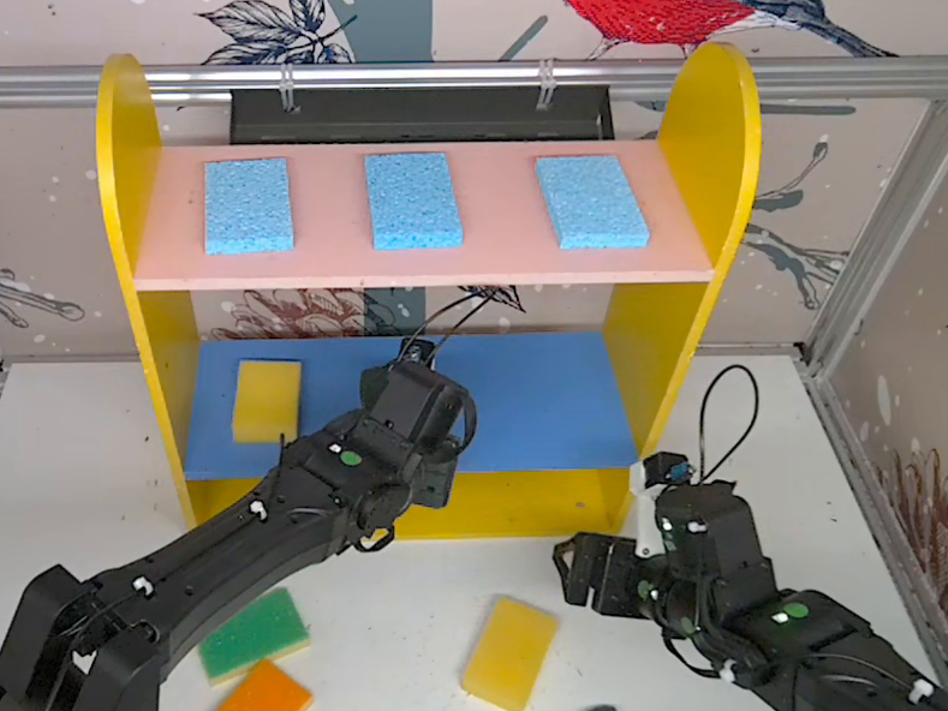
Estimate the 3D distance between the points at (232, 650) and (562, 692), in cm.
35.3
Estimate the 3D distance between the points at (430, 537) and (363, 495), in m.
0.417
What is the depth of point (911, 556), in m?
1.075
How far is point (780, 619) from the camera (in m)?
0.604
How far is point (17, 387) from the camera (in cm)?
122.1
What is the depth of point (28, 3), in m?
0.901
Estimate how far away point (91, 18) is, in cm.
92.0
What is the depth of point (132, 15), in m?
0.916
